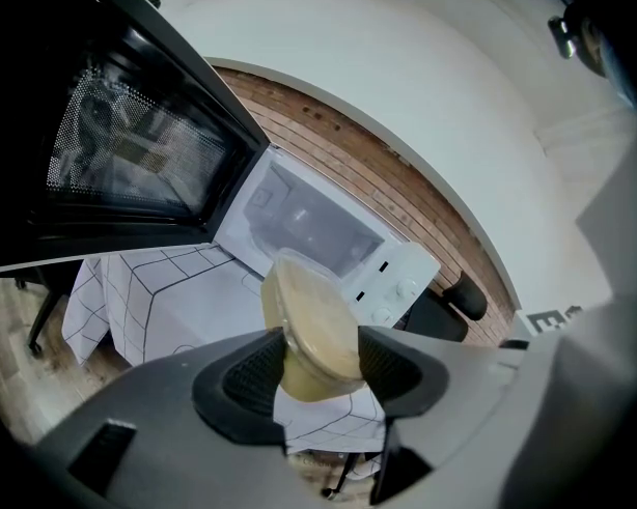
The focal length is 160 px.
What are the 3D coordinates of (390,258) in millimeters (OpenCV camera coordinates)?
(147, 9, 304)

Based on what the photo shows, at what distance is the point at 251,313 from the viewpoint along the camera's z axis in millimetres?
234

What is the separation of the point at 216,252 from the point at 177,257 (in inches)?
3.60

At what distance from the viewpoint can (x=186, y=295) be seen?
173 millimetres

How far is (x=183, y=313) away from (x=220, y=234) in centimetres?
18.8

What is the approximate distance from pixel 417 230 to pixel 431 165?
32.7cm

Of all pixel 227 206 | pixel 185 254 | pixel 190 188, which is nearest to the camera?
pixel 190 188

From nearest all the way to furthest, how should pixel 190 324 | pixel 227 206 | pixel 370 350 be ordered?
pixel 370 350, pixel 190 324, pixel 227 206

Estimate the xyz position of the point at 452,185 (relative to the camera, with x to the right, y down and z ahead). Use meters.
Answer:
(0.619, -0.317, 0.555)

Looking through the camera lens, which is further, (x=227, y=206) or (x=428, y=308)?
(x=428, y=308)

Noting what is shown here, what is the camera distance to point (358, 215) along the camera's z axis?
288 mm

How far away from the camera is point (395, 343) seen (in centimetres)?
6.5

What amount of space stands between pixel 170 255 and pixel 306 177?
0.277m

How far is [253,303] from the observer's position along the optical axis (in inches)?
10.15

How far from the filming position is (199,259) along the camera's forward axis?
9.82 inches

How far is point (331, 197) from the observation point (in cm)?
28.3

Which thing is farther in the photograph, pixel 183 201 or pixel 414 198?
pixel 414 198

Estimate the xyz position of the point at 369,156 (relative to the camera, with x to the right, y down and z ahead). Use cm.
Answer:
(25.2, -48.0, 66.8)

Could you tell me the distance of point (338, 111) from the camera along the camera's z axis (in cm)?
59.1

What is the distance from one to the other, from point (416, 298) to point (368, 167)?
64.7cm

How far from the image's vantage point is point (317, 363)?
3.28 inches

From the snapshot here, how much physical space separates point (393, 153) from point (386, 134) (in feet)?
0.440

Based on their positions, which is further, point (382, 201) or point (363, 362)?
point (382, 201)
